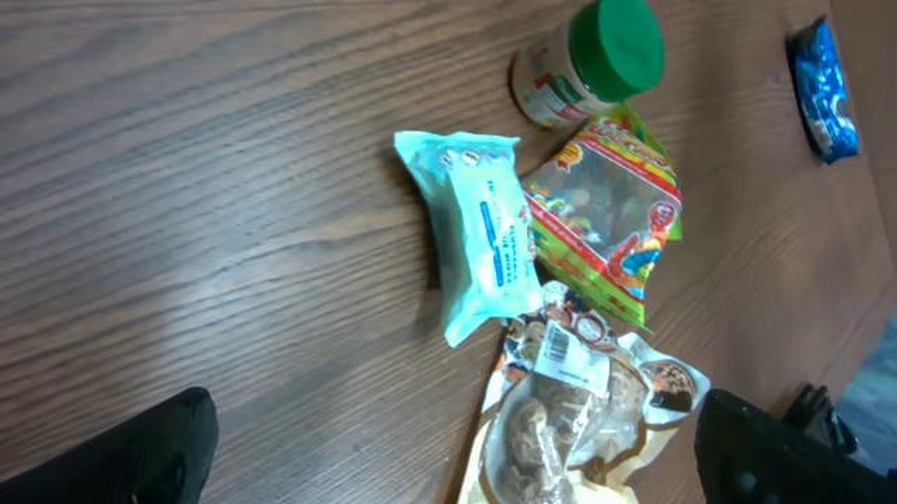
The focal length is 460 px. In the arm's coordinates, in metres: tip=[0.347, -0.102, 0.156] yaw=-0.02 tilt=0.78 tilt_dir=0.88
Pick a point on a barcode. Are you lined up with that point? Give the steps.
Barcode: pixel (555, 336)
Going straight down, the gripper lands at: (280, 350)
Error right in the image ≈ 0.174 m
Error up in the image ≈ 0.003 m
Image right, in the arm's axes = (cos(yaw), sin(yaw)) = (cos(-0.02), sin(-0.02)) = (1.000, -0.020)
Image up, in the arm's axes = (-sin(yaw), cos(yaw)) = (0.020, 1.000)
Move = error right · image right + error up · image up = 0.174 · (1.000, -0.020) + 0.003 · (0.020, 1.000) = (0.174, 0.000) m
New position = tip + move = (0.347, -0.102) + (0.174, 0.000) = (0.521, -0.102) m
Distance to move = √(0.174² + 0.000²) = 0.174 m
Lined up (within 0.02 m)? 0.174 ≥ 0.02, so no
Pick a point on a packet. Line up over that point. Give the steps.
Packet: pixel (459, 163)
Going straight down, the gripper lands at: (280, 350)
Error right in the image ≈ 0.084 m
Error up in the image ≈ 0.105 m
Image right, in the arm's axes = (cos(yaw), sin(yaw)) = (cos(-0.02), sin(-0.02)) = (1.000, -0.020)
Image up, in the arm's axes = (-sin(yaw), cos(yaw)) = (0.020, 1.000)
Move = error right · image right + error up · image up = 0.084 · (1.000, -0.020) + 0.105 · (0.020, 1.000) = (0.086, 0.103) m
New position = tip + move = (0.347, -0.102) + (0.086, 0.103) = (0.433, 0.001) m
Distance to move = √(0.086² + 0.103²) = 0.134 m
Lined up before moving (within 0.02 m)? 0.134 ≥ 0.02, so no
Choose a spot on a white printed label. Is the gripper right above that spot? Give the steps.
White printed label: pixel (571, 363)
Going straight down, the gripper lands at: (280, 350)
Error right in the image ≈ 0.178 m
Error up in the image ≈ -0.013 m
Image right, in the arm's axes = (cos(yaw), sin(yaw)) = (cos(-0.02), sin(-0.02)) = (1.000, -0.020)
Image up, in the arm's axes = (-sin(yaw), cos(yaw)) = (0.020, 1.000)
Move = error right · image right + error up · image up = 0.178 · (1.000, -0.020) + (-0.013) · (0.020, 1.000) = (0.178, -0.017) m
New position = tip + move = (0.347, -0.102) + (0.178, -0.017) = (0.525, -0.119) m
Distance to move = √(0.178² + (-0.017)²) = 0.179 m
Lined up (within 0.02 m)? 0.179 ≥ 0.02, so no
